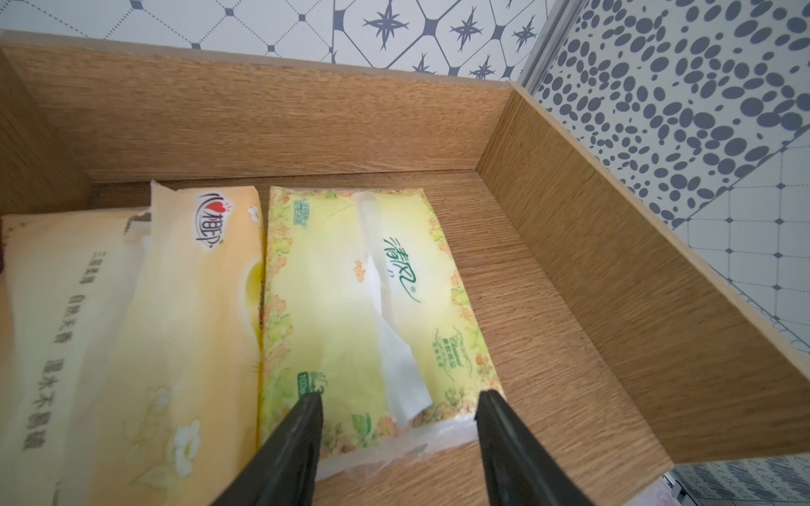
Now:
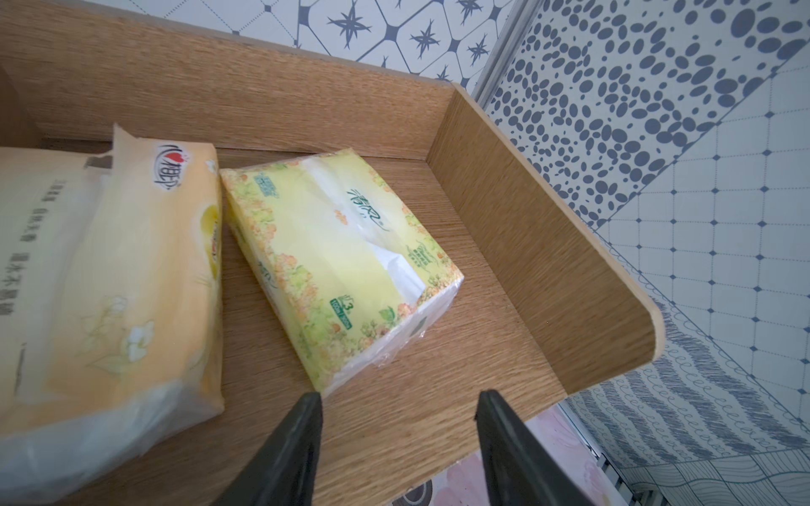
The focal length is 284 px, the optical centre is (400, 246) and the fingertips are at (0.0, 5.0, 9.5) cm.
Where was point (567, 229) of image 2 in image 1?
[676, 264]
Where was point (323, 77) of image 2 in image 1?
[366, 93]
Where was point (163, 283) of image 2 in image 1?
[209, 371]
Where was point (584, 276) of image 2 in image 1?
[703, 325]
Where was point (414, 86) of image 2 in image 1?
[466, 91]
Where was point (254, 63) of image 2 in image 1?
[294, 86]
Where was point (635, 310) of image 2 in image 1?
[792, 381]
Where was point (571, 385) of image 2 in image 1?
[679, 453]
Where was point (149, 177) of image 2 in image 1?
[190, 234]
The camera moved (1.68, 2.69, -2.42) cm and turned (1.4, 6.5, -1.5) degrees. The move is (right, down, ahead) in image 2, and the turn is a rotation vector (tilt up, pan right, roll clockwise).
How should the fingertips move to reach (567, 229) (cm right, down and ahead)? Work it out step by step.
Same point in image 1: (676, 264)
Lens distortion: small
With the camera's turn undone = (676, 264) rotated by (-1.4, -6.5, 1.5) degrees = (619, 275)
Shift in x = 619 - 567 = 52 px
Pixels from centre = 619 - 400 = 219 px
Depth = (focal length * move right - pixels from centre * move ahead) / shift = (284 * 1.68 - 219 * (-2.42)) / 52 = (477.12 - (-529.98)) / 52 = 1007.1 / 52 = 19.4 cm
Right of the camera = (x - centre x) * depth / focal length = (567 - 400) * 19.4 / 284 = 11.4 cm
Down from the camera = (y - centre y) * depth / focal length = (229 - 246) * 19.4 / 284 = -1.2 cm
From the fingertips = (right, down, depth) - fingertips = (11.4, -1.2, 19.4) - (0.0, 5.0, 9.5) = (11.4, -6.2, 9.9) cm
Between the fingers? no
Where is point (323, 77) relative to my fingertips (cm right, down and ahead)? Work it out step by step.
Same point in image 1: (366, 93)
Lens distortion: small, but non-square pixels can throw off triangulation
Depth: about 22.0 cm
Right of the camera: about -5.9 cm
Down from the camera: about -12.3 cm
From the fingertips = (right, down, depth) - fingertips = (-5.9, -12.3, 22.0) - (0.0, 5.0, 9.5) = (-5.9, -17.3, 12.5) cm
Between the fingers? no
